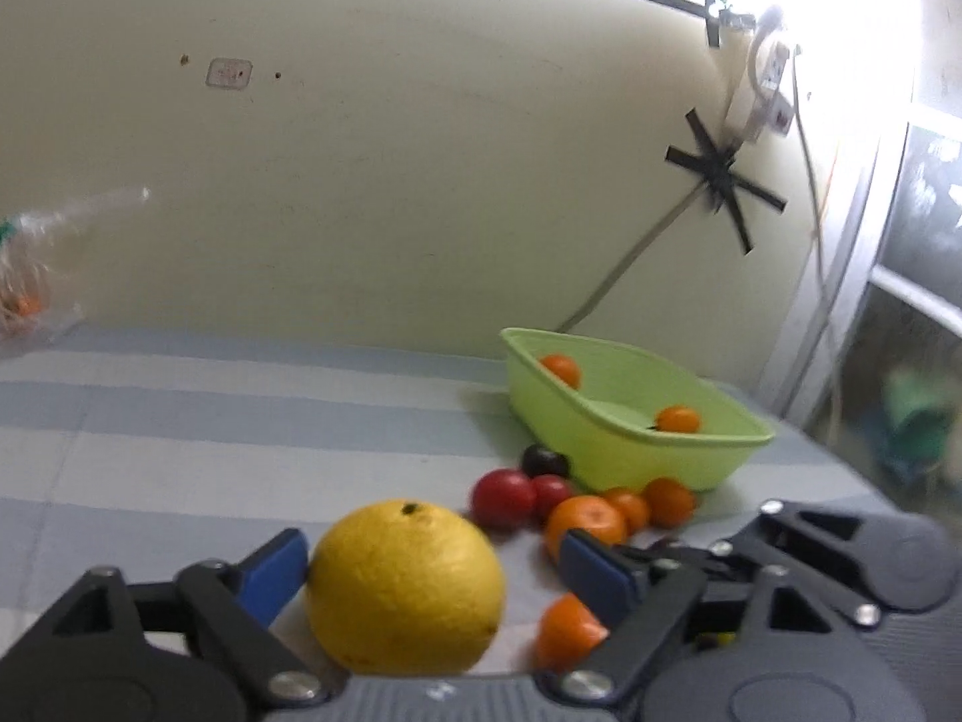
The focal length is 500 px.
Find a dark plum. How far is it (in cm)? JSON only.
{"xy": [544, 461], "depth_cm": 27.2}
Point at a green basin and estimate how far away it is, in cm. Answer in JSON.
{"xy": [723, 461], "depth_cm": 29.3}
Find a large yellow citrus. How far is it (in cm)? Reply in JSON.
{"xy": [406, 588], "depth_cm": 12.6}
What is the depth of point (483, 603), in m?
0.13
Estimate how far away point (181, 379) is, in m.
0.31
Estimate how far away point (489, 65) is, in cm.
34.4
